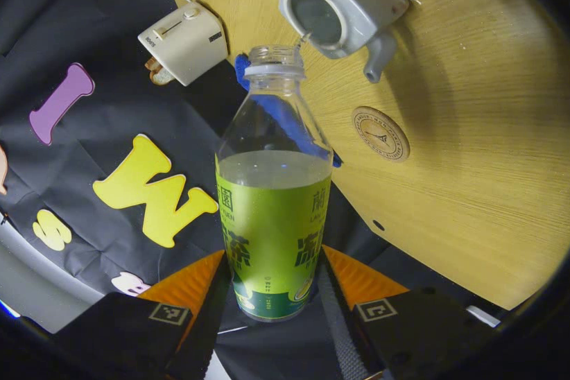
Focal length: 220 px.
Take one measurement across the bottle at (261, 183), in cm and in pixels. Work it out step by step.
Physical span ~ 5.0 cm
Endpoints: (217, 183), (329, 183)
Apparent span = 329 - 217 = 112 px
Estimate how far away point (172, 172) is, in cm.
58.8
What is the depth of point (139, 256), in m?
0.623
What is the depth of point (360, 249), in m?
0.760
